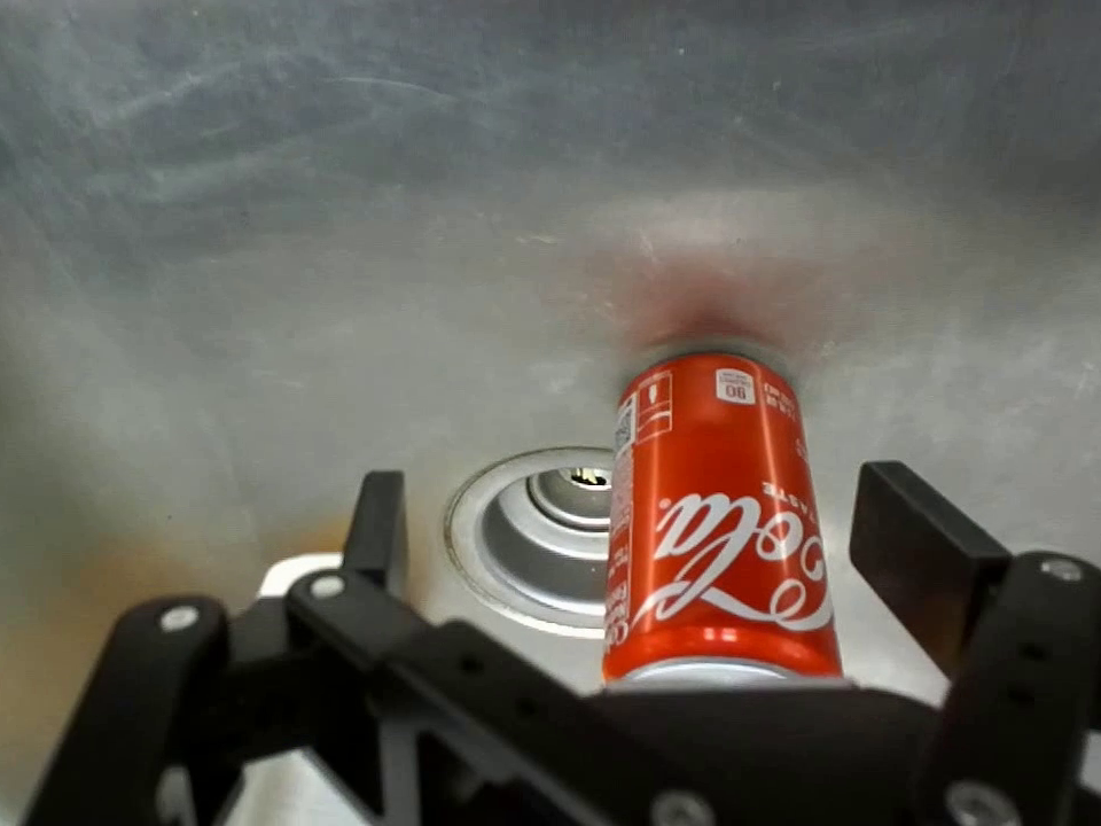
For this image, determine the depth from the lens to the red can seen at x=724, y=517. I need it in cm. Approx. 20.9 cm.
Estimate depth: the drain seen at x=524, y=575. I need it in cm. Approx. 37.0 cm.
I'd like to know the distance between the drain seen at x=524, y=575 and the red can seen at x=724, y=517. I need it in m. Approx. 0.172 m.
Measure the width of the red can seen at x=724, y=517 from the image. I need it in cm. Approx. 5.4 cm.
